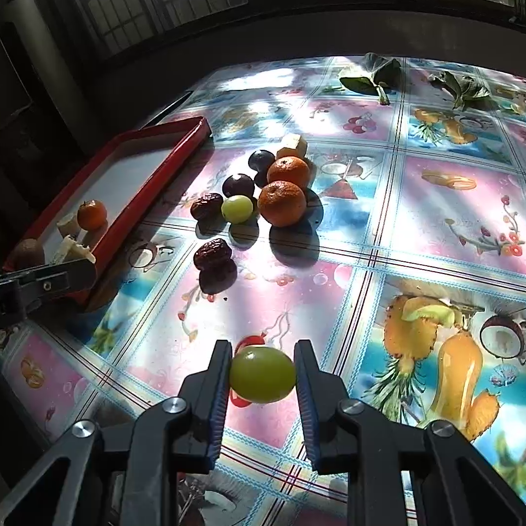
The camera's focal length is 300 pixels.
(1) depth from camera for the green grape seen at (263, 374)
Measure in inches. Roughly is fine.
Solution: 4 in
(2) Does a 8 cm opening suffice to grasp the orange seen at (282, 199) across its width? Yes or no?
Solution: yes
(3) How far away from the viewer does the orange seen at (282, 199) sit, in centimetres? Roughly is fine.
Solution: 22 cm
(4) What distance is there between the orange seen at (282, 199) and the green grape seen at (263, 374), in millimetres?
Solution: 144 mm
